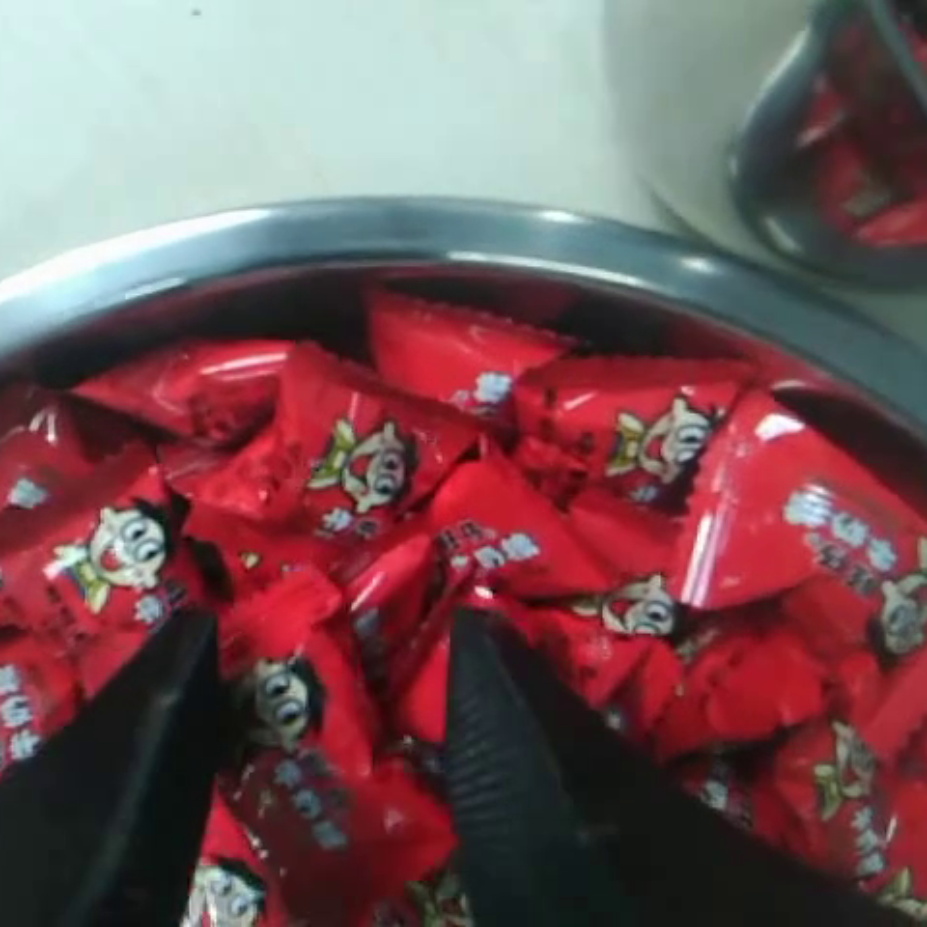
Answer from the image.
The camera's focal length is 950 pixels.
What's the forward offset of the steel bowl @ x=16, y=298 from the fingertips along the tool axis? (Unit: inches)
0.5 in
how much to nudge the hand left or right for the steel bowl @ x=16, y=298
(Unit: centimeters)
left 3.9 cm
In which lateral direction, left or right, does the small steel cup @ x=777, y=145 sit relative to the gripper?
right
